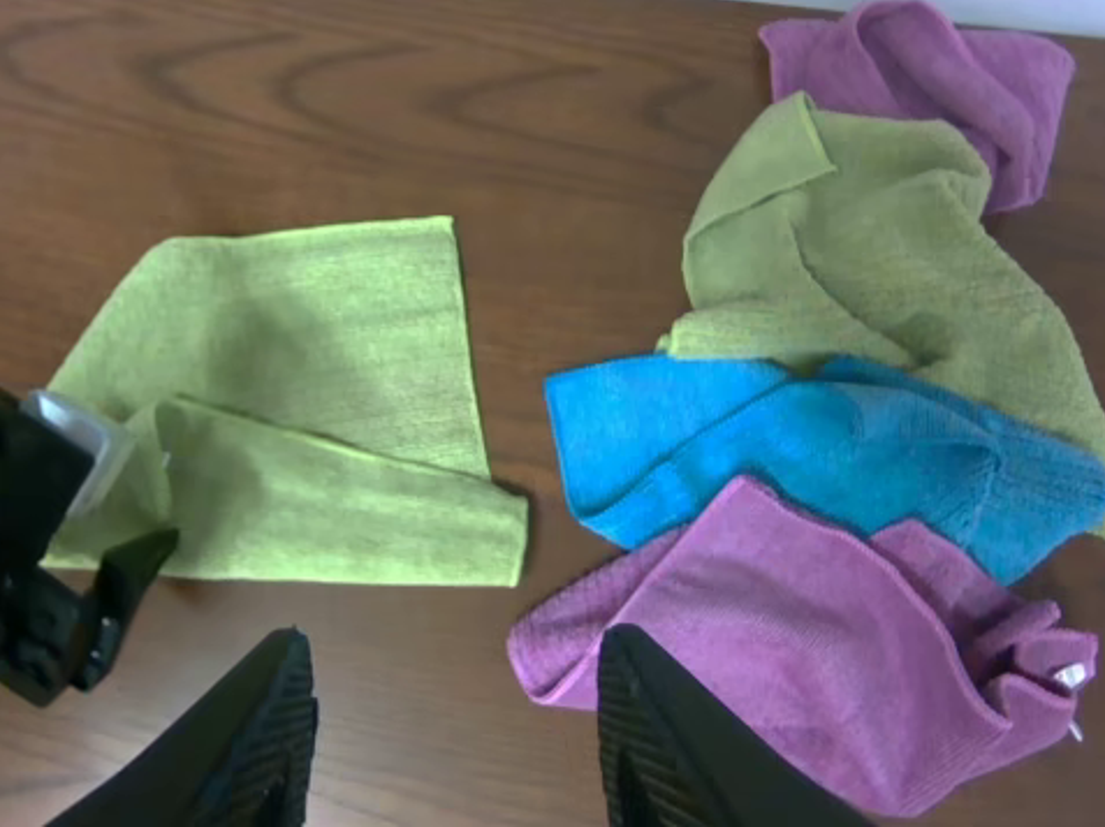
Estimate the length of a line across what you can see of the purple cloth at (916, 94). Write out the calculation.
Physical size ≈ 16.8 cm
Endpoints: (768, 49), (1054, 136)
Size in the image = √((1054 − 768)² + (136 − 49)²) = 299 px
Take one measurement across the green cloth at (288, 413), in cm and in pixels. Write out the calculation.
Physical size ≈ 20.8 cm
Endpoints: (286, 578), (291, 232)
Size in the image = √((291 − 286)² + (578 − 232)²) = 346 px
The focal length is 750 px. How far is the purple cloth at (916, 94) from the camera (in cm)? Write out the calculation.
Depth = focal length × physical size ÷ size in the image = 750 × 16.8 ÷ 299 = 42.1 cm
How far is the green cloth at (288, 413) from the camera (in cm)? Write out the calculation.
Depth = focal length × physical size ÷ size in the image = 750 × 20.8 ÷ 346 = 45.1 cm
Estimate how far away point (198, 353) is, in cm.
45.1
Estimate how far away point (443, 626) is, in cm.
41.1
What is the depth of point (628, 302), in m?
0.449
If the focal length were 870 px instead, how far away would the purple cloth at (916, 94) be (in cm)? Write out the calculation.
Depth = focal length × physical size ÷ size in the image = 870 × 16.8 ÷ 299 = 48.9 cm
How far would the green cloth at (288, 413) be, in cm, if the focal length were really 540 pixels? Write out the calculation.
Depth = focal length × physical size ÷ size in the image = 540 × 20.8 ÷ 346 = 32.5 cm
